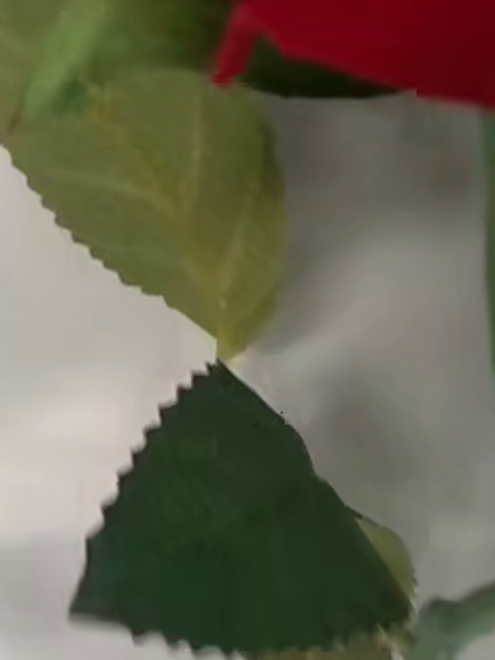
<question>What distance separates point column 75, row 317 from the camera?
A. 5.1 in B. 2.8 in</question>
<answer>A. 5.1 in</answer>
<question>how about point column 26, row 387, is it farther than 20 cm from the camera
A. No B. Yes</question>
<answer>A. No</answer>
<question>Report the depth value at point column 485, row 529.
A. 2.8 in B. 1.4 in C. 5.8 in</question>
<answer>C. 5.8 in</answer>
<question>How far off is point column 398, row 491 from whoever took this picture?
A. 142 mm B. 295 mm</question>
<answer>A. 142 mm</answer>
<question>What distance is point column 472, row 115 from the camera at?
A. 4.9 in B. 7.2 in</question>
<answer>A. 4.9 in</answer>
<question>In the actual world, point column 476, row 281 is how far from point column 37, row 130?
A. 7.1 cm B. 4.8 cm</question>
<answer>A. 7.1 cm</answer>
